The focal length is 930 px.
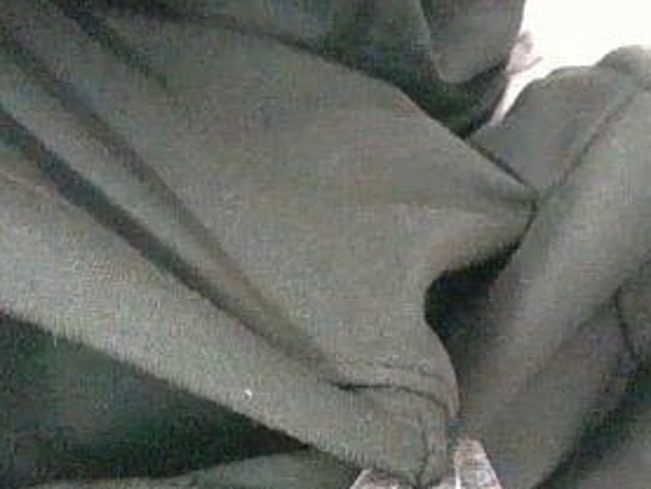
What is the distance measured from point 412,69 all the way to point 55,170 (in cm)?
10.2

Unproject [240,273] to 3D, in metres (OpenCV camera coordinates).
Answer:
(-0.014, 0.005, 0.159)

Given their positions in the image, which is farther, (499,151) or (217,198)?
(499,151)

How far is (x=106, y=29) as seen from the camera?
18.7cm

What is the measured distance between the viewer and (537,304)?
190mm

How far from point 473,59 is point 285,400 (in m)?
0.149

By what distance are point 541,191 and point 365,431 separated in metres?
0.105

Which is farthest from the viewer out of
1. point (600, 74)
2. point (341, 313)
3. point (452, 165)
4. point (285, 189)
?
point (600, 74)

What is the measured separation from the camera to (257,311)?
0.153 meters

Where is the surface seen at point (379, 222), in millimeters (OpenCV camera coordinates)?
(11, -4, 180)

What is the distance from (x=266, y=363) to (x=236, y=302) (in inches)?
0.90

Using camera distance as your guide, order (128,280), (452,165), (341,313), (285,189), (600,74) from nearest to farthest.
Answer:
(128,280)
(341,313)
(285,189)
(452,165)
(600,74)

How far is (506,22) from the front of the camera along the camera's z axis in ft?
0.858

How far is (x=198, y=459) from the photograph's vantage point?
18.8 cm

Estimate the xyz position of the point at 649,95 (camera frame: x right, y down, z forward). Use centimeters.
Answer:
(7.8, -3.6, 21.9)

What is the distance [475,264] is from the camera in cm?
19.6

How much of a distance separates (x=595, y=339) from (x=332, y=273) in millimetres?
82

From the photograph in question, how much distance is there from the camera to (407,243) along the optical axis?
17.7 centimetres

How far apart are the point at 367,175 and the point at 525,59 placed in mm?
114

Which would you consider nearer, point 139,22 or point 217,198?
point 217,198

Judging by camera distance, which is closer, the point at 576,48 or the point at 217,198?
the point at 217,198

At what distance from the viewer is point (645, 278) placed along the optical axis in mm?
221

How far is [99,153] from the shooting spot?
6.45 inches
